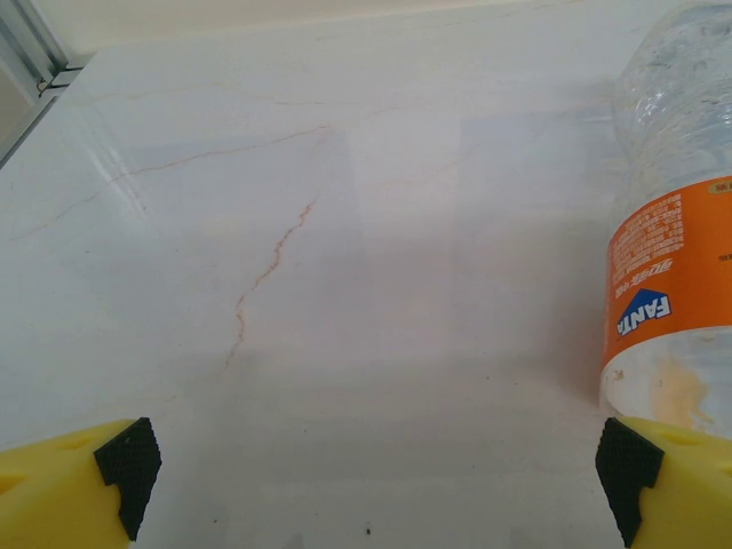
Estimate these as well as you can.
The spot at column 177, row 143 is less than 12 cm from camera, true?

No

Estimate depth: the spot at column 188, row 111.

30.3 cm

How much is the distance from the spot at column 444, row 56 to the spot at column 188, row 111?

18.0 cm

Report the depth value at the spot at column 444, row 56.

31.2 cm

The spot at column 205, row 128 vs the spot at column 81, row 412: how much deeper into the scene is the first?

11.7 cm

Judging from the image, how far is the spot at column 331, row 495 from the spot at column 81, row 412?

10.3 cm

